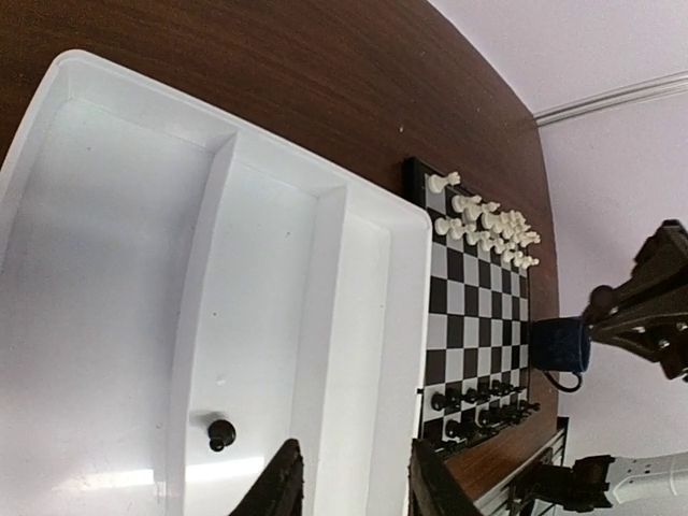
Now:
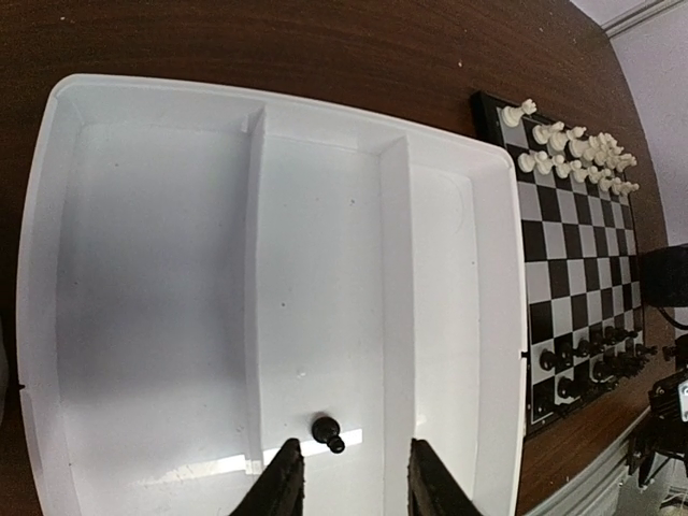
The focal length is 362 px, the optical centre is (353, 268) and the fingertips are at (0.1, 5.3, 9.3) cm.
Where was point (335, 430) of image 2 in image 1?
[232, 434]
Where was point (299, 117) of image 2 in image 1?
[262, 149]
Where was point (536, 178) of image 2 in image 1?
[448, 242]
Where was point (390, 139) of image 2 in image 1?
[333, 185]
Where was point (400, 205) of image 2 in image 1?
[330, 245]
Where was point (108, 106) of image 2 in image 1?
[97, 90]
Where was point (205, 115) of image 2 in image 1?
[182, 125]
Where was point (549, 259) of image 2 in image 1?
[449, 313]
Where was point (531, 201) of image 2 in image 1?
[440, 260]
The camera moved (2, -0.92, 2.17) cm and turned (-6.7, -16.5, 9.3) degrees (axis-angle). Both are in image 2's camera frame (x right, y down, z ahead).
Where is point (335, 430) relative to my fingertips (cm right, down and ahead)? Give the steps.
Match in image 1: (232, 434)
Lens distortion: too large to triangulate
Estimated depth ~ 17.9 cm
Right of the camera ~ -1.0 cm
Down from the camera ~ 8.6 cm
Offset = (right, down, depth) - fingertips = (-1.0, 8.6, 17.9) - (0.1, 5.3, 9.3) = (-1.1, 3.3, 8.6) cm
Would closing now pinch that exact spot? no
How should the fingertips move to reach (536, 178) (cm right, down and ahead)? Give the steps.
Match in image 1: (448, 242)
Lens distortion: too large to triangulate
Estimated depth ~ 27.2 cm
Right of the camera ~ 15.4 cm
Down from the camera ~ -7.5 cm
Offset = (right, down, depth) - fingertips = (15.4, -7.5, 27.2) - (0.1, 5.3, 9.3) = (15.3, -12.8, 17.9) cm
Would closing now pinch that exact spot? no
